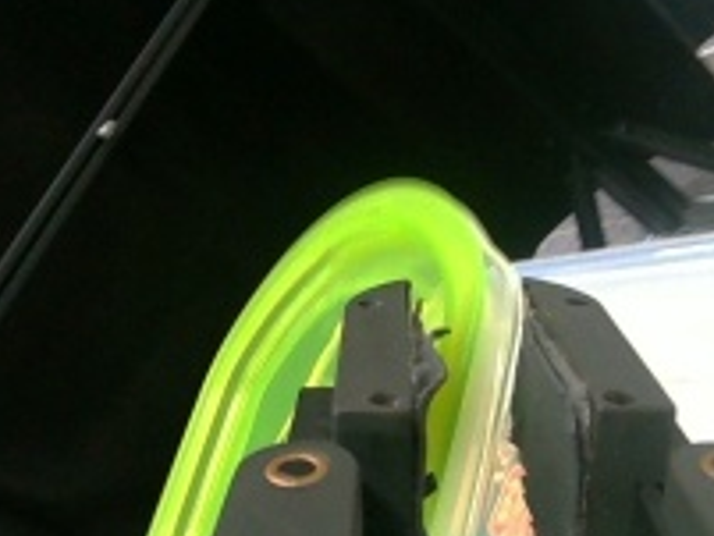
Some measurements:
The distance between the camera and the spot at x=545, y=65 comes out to 4.4ft.
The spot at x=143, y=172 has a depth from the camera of 3.9ft.
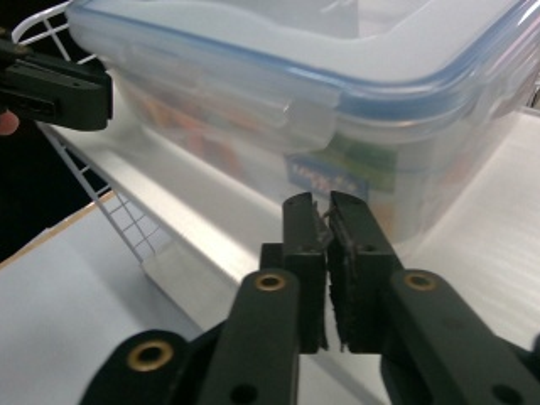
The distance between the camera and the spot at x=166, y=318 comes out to 1.2ft.
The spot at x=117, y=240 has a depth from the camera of 1.5ft.
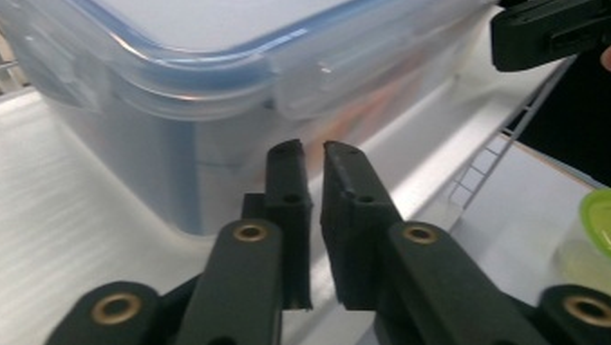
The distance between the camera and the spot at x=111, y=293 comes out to 0.2ft.
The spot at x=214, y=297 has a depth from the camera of 0.2ft.
